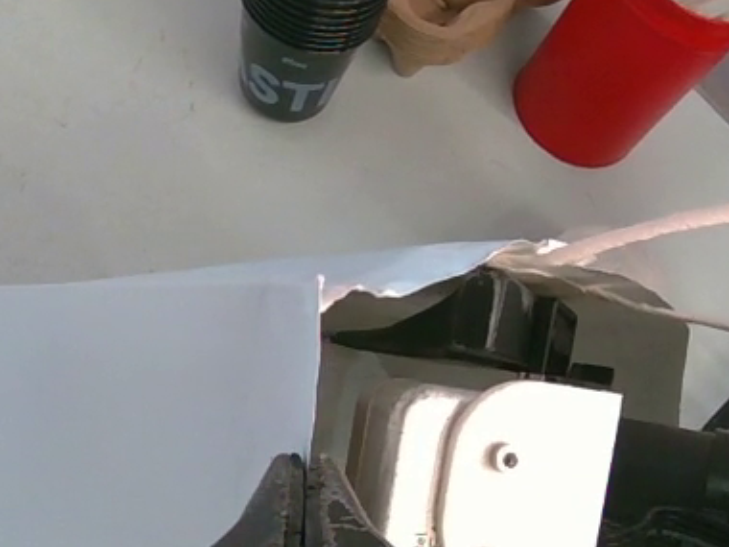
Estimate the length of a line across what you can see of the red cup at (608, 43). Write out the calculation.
Physical size ≈ 9.7 cm
Edges: (567, 7), (676, 102)
Apparent size = √((676 - 567)² + (102 - 7)²) = 145 px
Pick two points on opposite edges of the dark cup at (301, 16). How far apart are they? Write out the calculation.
Physical size ≈ 7.9 cm
Edges: (244, 16), (380, 16)
Apparent size = 380 - 244 = 136 px
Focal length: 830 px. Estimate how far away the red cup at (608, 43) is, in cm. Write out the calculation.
Depth = focal length × physical size / apparent size = 830 × 9.7 / 145 = 55.5 cm
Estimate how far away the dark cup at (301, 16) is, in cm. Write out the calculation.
Depth = focal length × physical size / apparent size = 830 × 7.9 / 136 = 48.2 cm
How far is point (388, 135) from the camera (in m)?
0.595
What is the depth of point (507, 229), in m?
0.592
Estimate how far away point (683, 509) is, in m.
0.205
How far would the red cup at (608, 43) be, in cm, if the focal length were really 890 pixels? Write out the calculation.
Depth = focal length × physical size / apparent size = 890 × 9.7 / 145 = 59.5 cm
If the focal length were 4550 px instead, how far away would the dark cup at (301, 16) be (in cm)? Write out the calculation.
Depth = focal length × physical size / apparent size = 4550 × 7.9 / 136 = 264.3 cm
